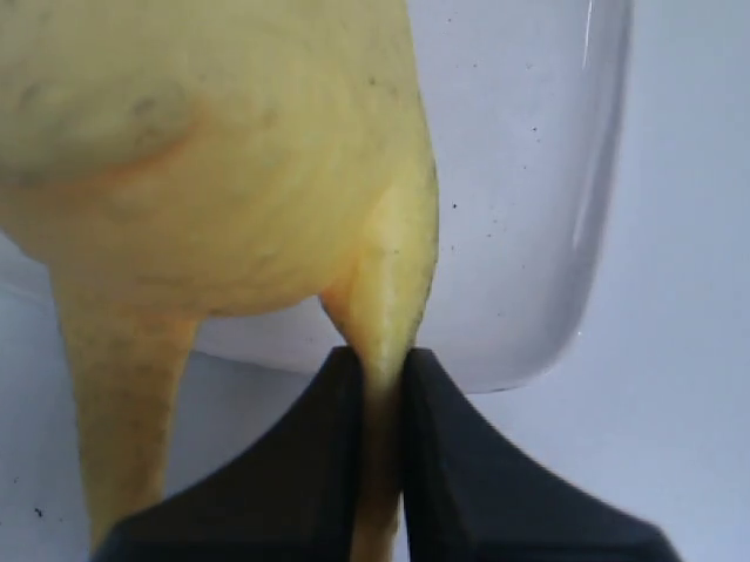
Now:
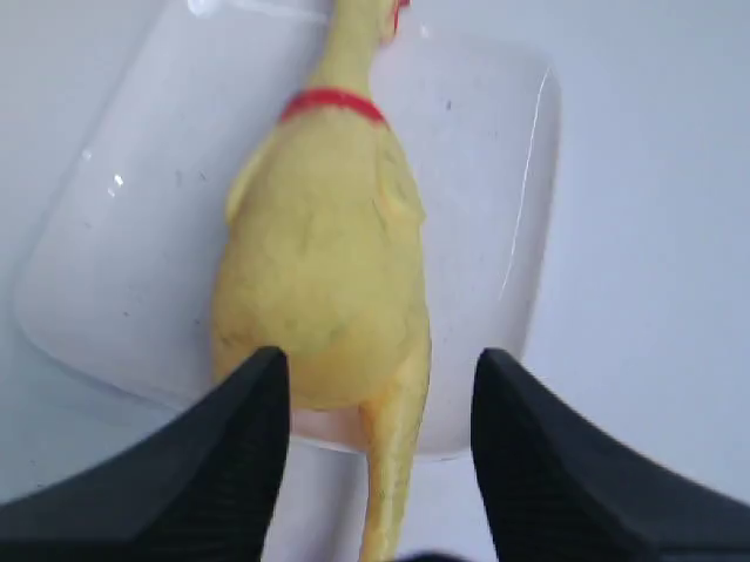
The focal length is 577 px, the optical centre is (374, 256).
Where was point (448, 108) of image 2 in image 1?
out of view
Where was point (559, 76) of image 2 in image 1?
out of view
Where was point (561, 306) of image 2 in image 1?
[637, 202]
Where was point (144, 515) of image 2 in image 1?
on the gripper
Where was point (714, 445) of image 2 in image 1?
out of view
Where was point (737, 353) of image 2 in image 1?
out of view
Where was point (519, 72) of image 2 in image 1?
out of view
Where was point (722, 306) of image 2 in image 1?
out of view
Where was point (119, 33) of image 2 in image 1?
out of view
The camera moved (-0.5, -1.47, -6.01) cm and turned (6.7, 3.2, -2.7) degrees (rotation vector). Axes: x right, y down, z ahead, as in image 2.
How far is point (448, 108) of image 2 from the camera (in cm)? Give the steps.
Same point in image 1: out of view, so can't triangulate
Depth by eye ≈ 31.9 cm
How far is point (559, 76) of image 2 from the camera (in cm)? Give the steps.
Same point in image 1: out of view, so can't triangulate
Depth by eye ≈ 32.7 cm
